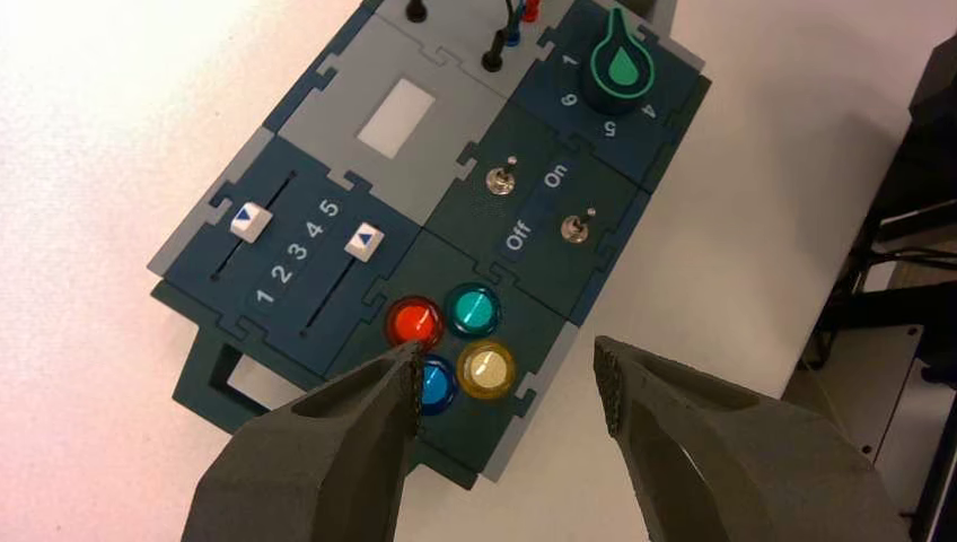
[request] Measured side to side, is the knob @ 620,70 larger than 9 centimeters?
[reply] no
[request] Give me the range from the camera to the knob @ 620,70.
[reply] 29.4 centimeters or so.
